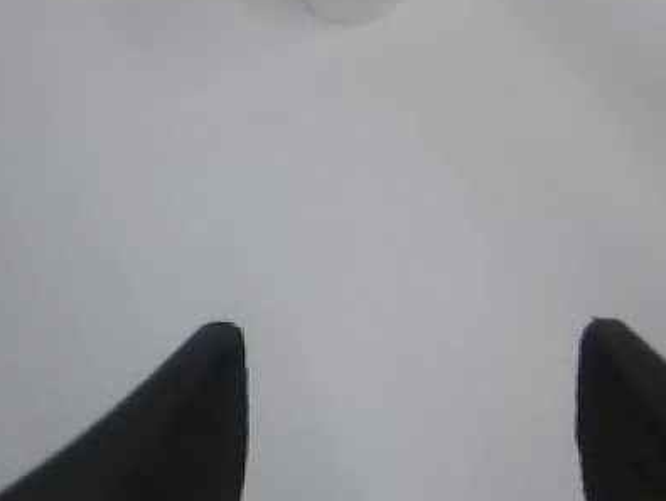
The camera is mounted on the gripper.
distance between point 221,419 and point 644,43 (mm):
387
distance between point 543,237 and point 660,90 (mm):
105
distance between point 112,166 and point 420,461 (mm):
214
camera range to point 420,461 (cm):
35.0
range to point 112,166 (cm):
43.3
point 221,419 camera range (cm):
10.6
